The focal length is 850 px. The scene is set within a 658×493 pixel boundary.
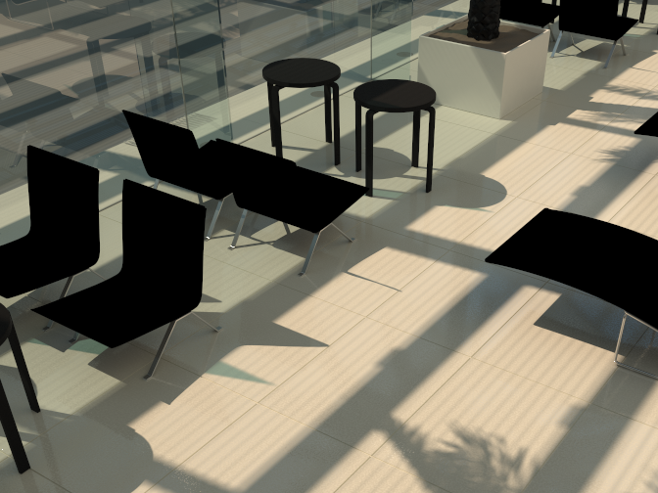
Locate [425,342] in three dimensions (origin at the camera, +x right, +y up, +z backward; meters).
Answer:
(0.63, -0.62, -5.55)

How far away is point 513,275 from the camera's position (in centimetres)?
628

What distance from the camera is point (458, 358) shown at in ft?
17.7

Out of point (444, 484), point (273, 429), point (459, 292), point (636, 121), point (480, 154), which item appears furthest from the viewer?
point (636, 121)

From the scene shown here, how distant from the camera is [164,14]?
7.36 metres

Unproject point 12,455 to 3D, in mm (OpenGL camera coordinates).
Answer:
(-1747, -1148, -4697)

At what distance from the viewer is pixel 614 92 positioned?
31.6 feet

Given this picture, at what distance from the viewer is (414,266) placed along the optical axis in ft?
21.1

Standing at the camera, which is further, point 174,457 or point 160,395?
point 160,395

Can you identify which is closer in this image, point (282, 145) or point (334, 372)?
point (334, 372)

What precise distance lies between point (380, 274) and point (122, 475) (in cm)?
255

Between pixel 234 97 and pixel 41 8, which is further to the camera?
pixel 234 97

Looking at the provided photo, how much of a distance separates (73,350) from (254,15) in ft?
12.8

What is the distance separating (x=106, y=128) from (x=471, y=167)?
3.15 meters

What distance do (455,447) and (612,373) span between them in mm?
1255

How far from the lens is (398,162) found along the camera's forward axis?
26.5 ft

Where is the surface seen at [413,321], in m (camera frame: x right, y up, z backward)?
(0.57, -0.50, -5.78)

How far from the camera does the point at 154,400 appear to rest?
5.09 metres

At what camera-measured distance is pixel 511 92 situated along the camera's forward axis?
901cm

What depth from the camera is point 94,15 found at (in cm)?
683

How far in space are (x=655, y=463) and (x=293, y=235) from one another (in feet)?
11.2

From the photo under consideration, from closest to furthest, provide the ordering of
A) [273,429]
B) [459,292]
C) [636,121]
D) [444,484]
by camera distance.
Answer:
[444,484]
[273,429]
[459,292]
[636,121]

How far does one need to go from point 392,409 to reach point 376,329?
85 cm
